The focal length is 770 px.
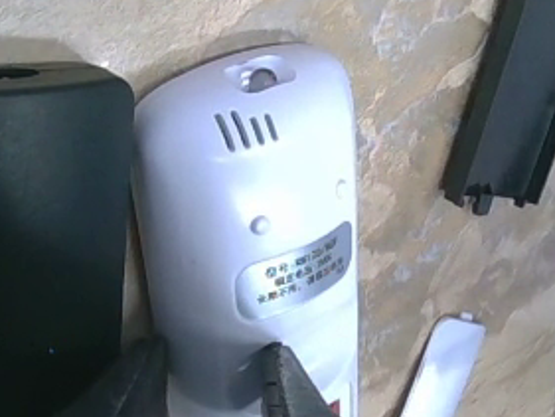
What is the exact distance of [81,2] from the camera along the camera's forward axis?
116 millimetres

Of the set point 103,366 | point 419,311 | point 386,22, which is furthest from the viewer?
point 419,311

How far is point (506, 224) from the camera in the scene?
8.77 inches

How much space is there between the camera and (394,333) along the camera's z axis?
0.677 feet

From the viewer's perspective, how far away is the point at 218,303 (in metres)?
0.133

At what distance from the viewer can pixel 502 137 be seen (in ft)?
0.650

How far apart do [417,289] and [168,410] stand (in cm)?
8.1

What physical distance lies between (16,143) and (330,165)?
2.16 inches

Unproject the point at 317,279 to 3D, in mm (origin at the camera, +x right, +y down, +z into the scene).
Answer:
(7, 13, 142)

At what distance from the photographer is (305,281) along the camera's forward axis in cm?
13.9

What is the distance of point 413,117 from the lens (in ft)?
0.583

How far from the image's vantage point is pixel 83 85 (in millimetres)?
108

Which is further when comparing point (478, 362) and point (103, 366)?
point (478, 362)

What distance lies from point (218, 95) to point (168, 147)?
1.2cm

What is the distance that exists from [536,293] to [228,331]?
14.8 centimetres

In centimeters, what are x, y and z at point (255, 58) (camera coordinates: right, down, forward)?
(-0.4, -2.6, 13.3)

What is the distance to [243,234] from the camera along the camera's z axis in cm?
12.8

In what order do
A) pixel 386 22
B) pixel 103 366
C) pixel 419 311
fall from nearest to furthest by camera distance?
pixel 103 366
pixel 386 22
pixel 419 311

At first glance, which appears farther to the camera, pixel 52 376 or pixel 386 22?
pixel 386 22

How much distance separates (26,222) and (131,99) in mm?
24

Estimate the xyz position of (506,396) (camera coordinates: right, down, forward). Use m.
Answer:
(0.079, 0.065, 0.268)

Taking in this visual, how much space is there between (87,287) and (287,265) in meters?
0.035

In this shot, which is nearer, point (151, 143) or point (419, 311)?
point (151, 143)
